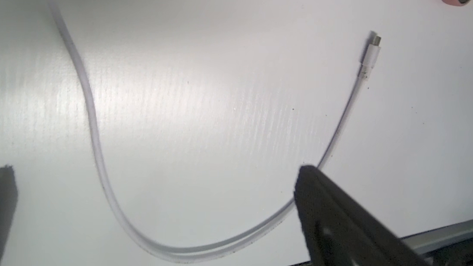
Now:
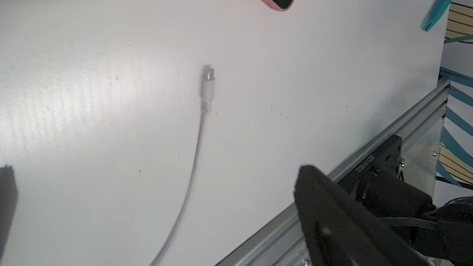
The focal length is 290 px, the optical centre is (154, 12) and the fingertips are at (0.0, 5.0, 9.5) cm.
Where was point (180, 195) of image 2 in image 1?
[317, 155]
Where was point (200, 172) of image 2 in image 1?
[340, 141]
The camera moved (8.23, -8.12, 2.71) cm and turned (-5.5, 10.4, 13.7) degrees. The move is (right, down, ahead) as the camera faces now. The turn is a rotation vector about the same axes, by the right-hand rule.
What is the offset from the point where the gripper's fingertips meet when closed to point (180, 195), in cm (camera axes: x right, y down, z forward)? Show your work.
Match in image 1: (317, 155)
Lens distortion: small
With the camera's turn undone = (317, 155) rotated by (5.5, -10.4, -13.7) degrees = (272, 80)
Disparity in y = 80 - 195 = -115 px
Pixels from centre = 80 - 12 = 68 px
Depth = (focal length * move down - pixels from centre * move ahead) / disparity = (290 * (-8.12) - 68 * 2.71) / (-115) = (-2354.8 - 184.28) / (-115) = -2539.08 / (-115) = 22.1 cm
Right of the camera: about 2.0 cm
Down from the camera: about 13.1 cm
Offset = (right, down, depth) - fingertips = (2.0, 13.1, 22.1) - (0.0, 5.0, 9.5) = (2.0, 8.1, 12.6) cm
Between the fingers? no
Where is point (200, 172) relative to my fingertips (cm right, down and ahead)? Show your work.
Match in image 1: (340, 141)
Lens distortion: small
With the camera's turn undone = (340, 141) rotated by (5.5, -10.4, -13.7) degrees = (287, 63)
Disparity in y = 63 - 172 = -109 px
Pixels from centre = 63 - 12 = 51 px
Depth = (focal length * move down - pixels from centre * move ahead) / disparity = (290 * (-8.12) - 51 * 2.71) / (-109) = (-2354.8 - 138.21) / (-109) = -2493.01 / (-109) = 22.9 cm
Right of the camera: about 3.6 cm
Down from the camera: about 11.9 cm
Offset = (right, down, depth) - fingertips = (3.6, 11.9, 22.9) - (0.0, 5.0, 9.5) = (3.6, 6.9, 13.4) cm
Between the fingers? no
